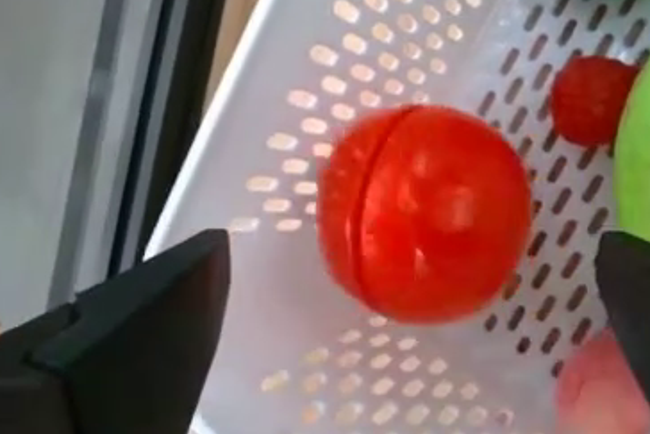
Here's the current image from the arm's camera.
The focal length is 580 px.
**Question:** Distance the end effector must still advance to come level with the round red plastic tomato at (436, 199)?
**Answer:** about 41 mm

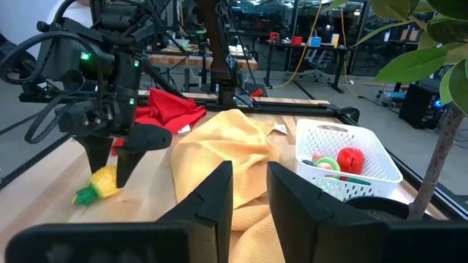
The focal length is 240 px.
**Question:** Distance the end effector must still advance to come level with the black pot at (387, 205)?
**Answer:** about 122 mm

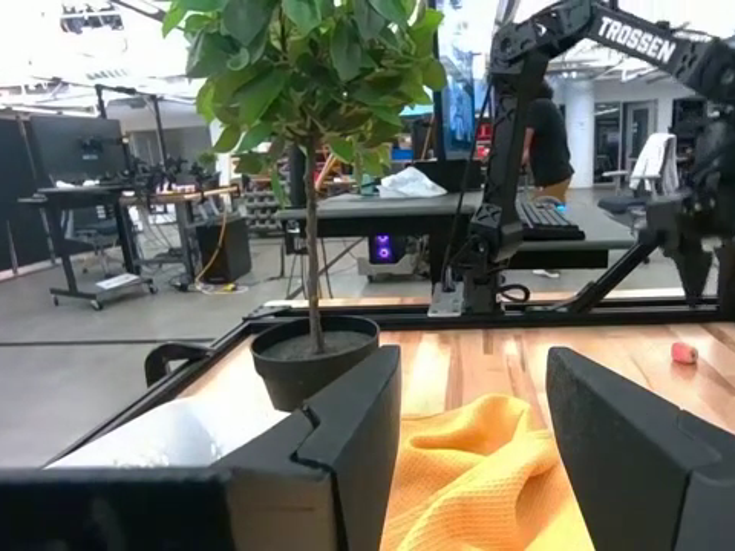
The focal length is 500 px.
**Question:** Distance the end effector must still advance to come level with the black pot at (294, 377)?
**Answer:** about 299 mm

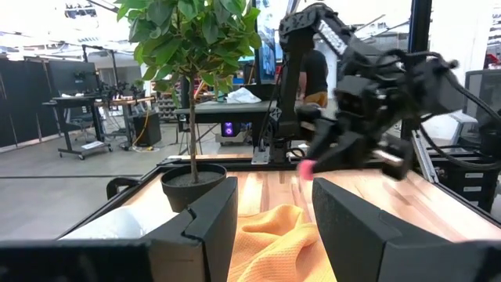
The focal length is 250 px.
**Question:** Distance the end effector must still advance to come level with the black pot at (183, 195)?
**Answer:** about 298 mm

